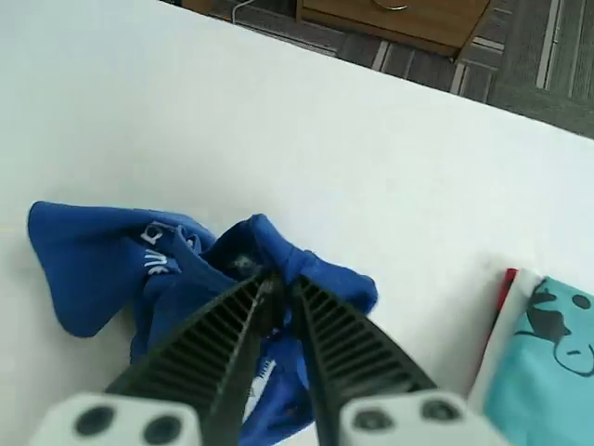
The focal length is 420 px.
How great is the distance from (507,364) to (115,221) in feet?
0.792

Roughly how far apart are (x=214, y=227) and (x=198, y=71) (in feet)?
0.471

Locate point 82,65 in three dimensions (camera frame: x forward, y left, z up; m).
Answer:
(0.365, 0.195, 0.137)

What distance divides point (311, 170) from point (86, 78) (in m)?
0.211

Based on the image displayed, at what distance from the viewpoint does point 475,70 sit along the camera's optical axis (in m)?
1.229

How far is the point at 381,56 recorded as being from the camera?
1.239 metres

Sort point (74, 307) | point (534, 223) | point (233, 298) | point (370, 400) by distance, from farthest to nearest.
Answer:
1. point (534, 223)
2. point (74, 307)
3. point (233, 298)
4. point (370, 400)

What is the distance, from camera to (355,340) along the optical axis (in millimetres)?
98

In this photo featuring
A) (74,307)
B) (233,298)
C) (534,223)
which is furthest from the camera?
(534,223)

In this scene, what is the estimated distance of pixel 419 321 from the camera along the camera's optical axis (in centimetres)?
30.6

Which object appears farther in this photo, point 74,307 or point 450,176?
point 450,176

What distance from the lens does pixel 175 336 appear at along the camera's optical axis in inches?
3.85

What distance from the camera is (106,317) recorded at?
0.900 ft

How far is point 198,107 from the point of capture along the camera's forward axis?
0.355 metres

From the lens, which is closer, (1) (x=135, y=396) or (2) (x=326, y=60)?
(1) (x=135, y=396)

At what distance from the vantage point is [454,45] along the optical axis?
1226 mm

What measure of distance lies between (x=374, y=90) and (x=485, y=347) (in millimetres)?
225

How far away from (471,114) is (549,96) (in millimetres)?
1048

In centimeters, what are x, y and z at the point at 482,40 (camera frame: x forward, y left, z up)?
(126.5, -53.0, 55.0)

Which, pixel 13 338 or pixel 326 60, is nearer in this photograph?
pixel 13 338

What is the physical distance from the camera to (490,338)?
28.8 centimetres

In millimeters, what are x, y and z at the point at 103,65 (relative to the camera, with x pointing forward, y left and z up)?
(366, 176, 137)

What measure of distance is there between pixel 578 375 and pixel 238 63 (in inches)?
13.35
